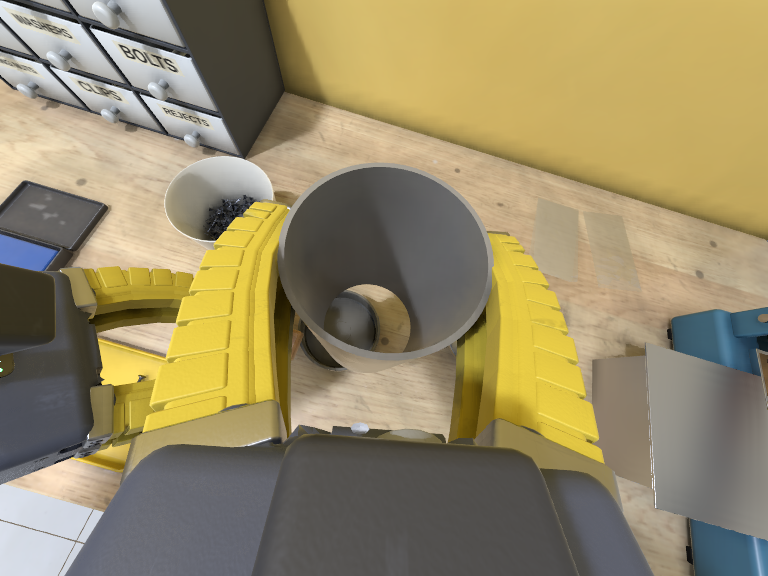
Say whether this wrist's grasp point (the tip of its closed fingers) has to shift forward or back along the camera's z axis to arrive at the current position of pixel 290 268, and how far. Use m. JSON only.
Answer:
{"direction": "back", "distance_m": 0.031}

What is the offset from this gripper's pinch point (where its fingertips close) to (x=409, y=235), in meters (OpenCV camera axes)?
(0.017, -0.016, 0.027)

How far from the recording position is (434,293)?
0.19 meters

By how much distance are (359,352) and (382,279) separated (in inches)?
6.45

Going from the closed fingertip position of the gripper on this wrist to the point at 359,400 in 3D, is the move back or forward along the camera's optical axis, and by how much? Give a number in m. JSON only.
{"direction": "forward", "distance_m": 0.176}

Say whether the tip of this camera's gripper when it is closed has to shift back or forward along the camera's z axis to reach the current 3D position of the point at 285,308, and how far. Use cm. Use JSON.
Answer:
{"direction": "back", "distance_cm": 2.6}

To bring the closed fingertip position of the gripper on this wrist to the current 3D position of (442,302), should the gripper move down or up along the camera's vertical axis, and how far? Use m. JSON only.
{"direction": "down", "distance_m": 0.026}

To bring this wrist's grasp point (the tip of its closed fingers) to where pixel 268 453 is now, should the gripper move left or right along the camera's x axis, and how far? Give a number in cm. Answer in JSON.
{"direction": "left", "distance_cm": 2.1}

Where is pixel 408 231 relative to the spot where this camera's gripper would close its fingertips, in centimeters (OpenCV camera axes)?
(1.6, -1.8, 2.4)

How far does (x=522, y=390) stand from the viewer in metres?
0.07

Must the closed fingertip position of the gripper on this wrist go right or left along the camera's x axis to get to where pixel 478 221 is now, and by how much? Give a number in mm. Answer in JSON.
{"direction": "right", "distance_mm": 42}

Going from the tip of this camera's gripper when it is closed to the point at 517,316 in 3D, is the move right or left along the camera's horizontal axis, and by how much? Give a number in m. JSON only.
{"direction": "right", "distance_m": 0.045}

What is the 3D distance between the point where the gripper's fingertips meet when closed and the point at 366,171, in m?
0.04

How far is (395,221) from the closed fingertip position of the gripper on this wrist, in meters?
0.03

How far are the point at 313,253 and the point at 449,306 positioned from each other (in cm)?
8.3

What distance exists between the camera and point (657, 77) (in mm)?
319

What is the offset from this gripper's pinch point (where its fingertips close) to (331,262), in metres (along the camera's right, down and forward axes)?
(-0.037, -0.001, 0.045)

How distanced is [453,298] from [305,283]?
0.08m

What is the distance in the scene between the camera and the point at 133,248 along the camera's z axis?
34.9 cm

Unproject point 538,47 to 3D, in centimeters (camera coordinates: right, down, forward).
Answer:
(18.5, -28.8, 32.3)
